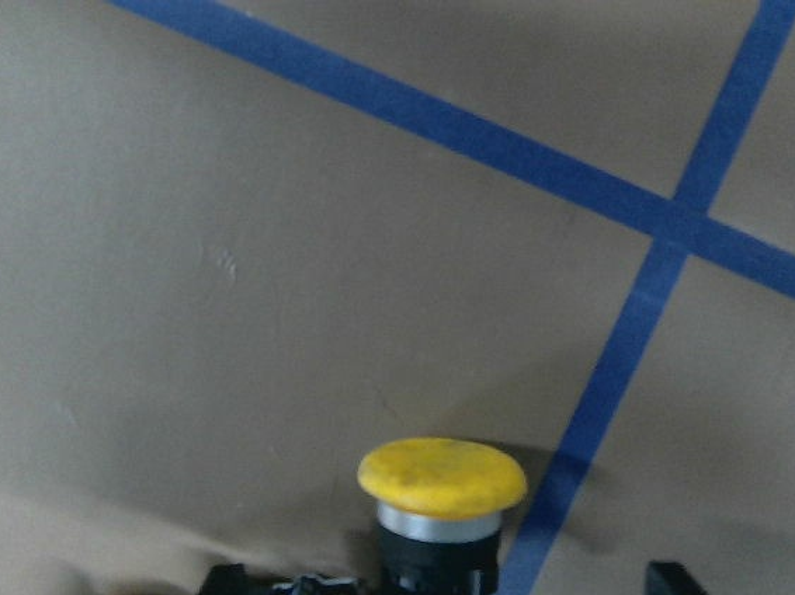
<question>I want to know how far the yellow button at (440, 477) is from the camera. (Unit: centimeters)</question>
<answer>13.9 cm</answer>
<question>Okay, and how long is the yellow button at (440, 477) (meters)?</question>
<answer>0.038 m</answer>
